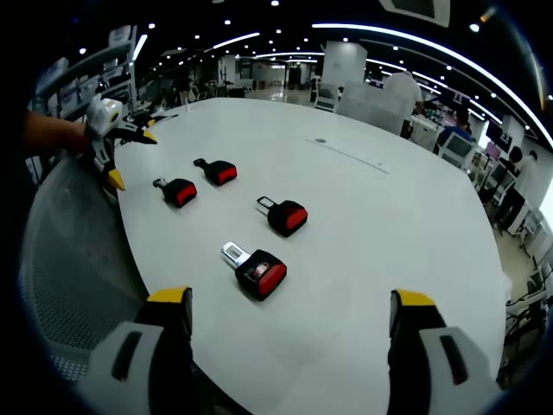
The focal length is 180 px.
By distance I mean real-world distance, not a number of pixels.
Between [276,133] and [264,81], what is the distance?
6083 millimetres

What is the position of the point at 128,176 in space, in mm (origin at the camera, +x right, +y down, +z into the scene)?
(-450, -106, 390)

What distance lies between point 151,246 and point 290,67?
6683 millimetres

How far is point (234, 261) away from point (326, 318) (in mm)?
136

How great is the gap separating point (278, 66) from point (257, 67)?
0.741m

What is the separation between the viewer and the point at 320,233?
0.276 m

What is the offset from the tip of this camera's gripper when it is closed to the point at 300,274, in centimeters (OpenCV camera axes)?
(1.9, 1.7, 9.9)

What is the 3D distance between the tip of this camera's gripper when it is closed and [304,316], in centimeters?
8.3

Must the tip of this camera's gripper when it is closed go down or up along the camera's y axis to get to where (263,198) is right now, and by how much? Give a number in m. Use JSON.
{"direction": "up", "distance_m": 0.086}

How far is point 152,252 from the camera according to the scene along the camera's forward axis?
228mm

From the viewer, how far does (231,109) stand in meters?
0.971

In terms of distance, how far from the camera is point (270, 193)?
34.5 centimetres

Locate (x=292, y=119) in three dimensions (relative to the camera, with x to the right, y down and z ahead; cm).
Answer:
(4.9, -43.2, 77.3)

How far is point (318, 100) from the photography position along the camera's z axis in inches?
105.90

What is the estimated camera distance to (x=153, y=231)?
0.259 meters

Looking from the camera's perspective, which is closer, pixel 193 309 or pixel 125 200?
pixel 193 309

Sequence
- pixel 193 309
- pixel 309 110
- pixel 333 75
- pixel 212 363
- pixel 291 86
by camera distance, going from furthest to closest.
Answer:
1. pixel 291 86
2. pixel 333 75
3. pixel 309 110
4. pixel 193 309
5. pixel 212 363

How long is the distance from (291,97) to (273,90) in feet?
3.380

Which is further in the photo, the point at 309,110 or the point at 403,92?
the point at 403,92

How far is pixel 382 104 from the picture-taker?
84.2cm

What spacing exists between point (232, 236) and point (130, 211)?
25.2 centimetres

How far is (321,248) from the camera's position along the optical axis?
0.841ft

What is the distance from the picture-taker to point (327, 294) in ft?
0.670

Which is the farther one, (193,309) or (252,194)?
(252,194)

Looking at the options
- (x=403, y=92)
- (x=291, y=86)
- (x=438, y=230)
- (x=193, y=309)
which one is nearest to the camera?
(x=193, y=309)

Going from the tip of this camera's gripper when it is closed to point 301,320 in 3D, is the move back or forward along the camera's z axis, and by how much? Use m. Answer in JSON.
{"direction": "forward", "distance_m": 0.054}

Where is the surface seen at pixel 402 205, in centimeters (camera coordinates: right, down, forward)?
(26.5, -1.7, 34.2)
